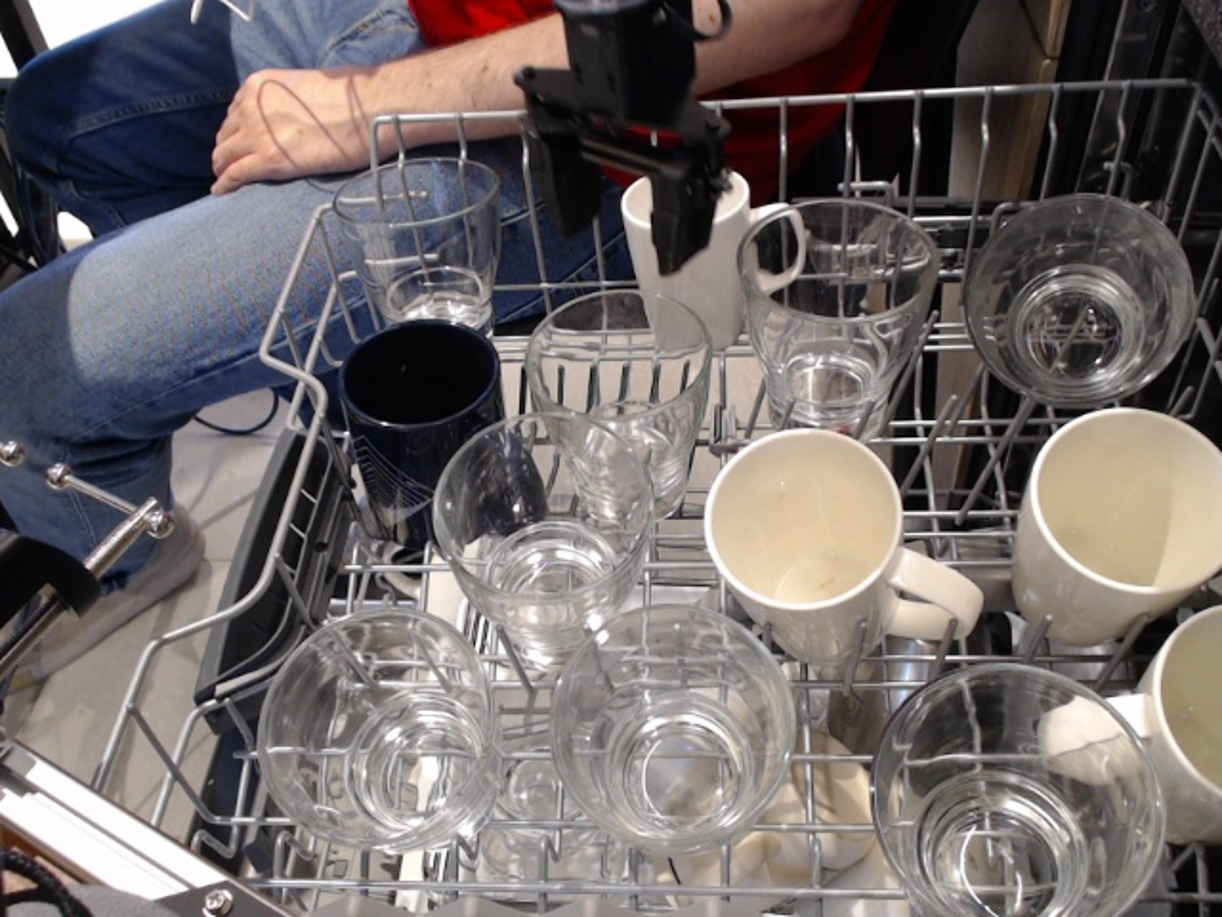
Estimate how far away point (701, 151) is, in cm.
44.4
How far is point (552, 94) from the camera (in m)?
0.480
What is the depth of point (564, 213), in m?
0.516
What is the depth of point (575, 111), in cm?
46.9
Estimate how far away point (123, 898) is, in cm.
29.0
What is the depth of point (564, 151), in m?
0.499
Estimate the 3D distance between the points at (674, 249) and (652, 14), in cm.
9.2
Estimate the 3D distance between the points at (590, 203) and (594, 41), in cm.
10.0
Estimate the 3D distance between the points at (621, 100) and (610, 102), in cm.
0.6
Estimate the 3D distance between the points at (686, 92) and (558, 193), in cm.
7.2
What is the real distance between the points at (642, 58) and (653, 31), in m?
0.011
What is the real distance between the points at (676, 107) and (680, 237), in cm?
5.1
